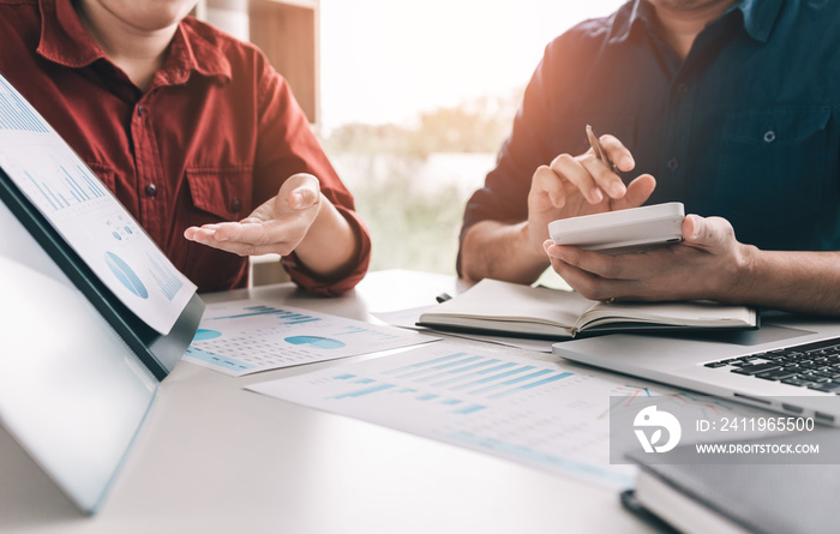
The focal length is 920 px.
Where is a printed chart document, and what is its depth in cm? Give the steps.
Location: (489, 402)
Endpoints: (247, 388), (741, 409)
Size in pixels = sqrt((741 - 247)^2 + (409 - 388)^2) = 494 px
Actual size ≈ 29.4 cm
Depth = focal length * actual size / size in pixels = 920 * 29.4 / 494 = 54.8 cm
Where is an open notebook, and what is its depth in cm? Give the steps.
Location: (571, 312)
Endpoints: (425, 312), (756, 317)
Size in pixels = sqrt((756 - 425)^2 + (317 - 312)^2) = 331 px
Actual size ≈ 25.3 cm
Depth = focal length * actual size / size in pixels = 920 * 25.3 / 331 = 70.3 cm
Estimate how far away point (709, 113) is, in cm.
99.1
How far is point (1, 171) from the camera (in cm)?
51.0
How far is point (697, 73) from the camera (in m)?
0.997
